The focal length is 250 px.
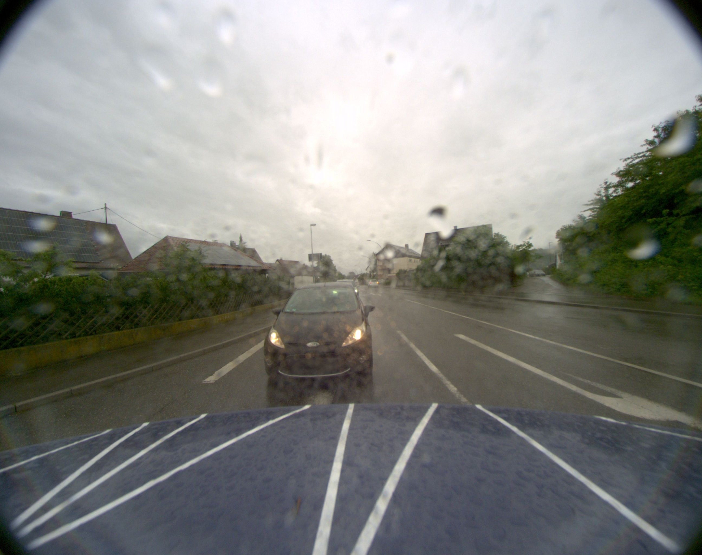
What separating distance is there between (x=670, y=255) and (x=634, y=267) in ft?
5.38

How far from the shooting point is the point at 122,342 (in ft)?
19.4

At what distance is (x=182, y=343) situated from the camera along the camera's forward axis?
6.82 m

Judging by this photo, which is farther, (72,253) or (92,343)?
(72,253)

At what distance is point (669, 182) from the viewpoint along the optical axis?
10.2m

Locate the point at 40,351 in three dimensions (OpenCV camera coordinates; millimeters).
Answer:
(-6128, 1401, 4841)

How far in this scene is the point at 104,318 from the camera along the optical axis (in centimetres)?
588

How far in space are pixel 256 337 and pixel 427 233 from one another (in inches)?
1574

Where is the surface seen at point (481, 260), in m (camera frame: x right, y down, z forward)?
(10.51, -1.57, 20.04)

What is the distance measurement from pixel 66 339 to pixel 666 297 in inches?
768

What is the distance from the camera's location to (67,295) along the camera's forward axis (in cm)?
530

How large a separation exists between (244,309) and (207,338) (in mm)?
3395

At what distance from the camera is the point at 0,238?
18.1 metres

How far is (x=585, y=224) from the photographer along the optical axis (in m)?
21.3

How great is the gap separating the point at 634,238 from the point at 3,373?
2649 centimetres

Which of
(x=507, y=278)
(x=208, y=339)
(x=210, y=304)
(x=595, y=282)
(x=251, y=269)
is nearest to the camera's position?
(x=208, y=339)

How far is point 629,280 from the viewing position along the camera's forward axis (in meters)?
11.9

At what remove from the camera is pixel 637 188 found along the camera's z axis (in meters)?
12.6

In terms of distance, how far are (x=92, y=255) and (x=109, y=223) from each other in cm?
531

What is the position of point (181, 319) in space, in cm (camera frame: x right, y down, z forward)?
(-508, 117, 735)

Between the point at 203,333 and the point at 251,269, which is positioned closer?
the point at 203,333

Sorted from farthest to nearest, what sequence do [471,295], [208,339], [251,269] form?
[251,269] > [471,295] > [208,339]

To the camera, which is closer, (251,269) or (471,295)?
(471,295)
